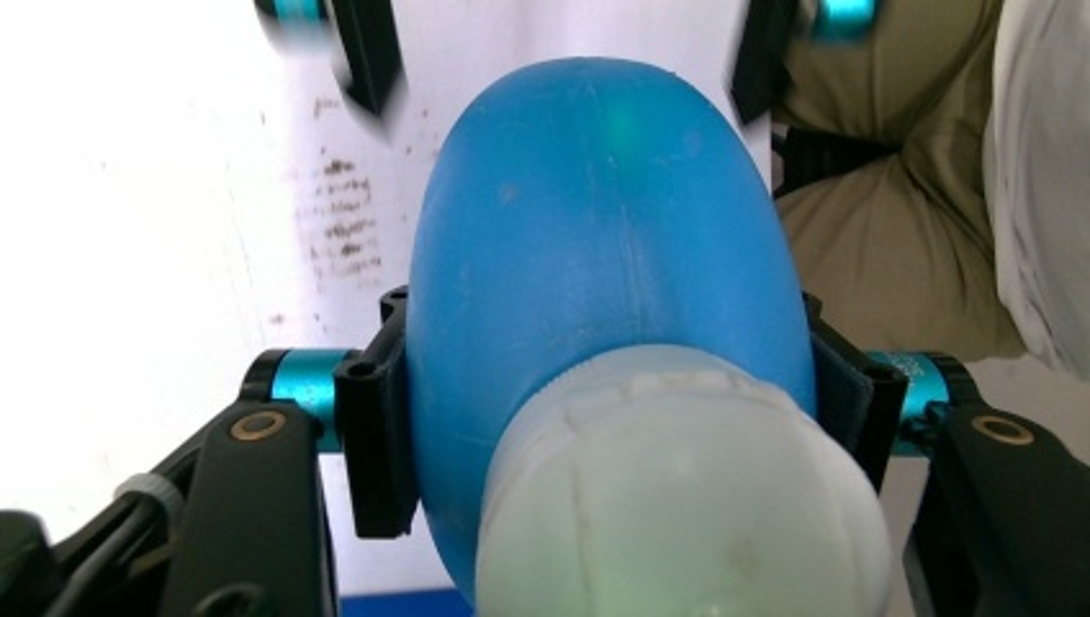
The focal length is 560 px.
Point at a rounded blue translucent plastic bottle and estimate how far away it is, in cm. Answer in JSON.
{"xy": [602, 245], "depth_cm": 7.8}
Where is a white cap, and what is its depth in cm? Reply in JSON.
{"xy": [679, 502], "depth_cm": 5.1}
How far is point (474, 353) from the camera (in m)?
0.077
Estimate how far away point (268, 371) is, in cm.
8.6
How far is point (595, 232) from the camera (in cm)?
7.8
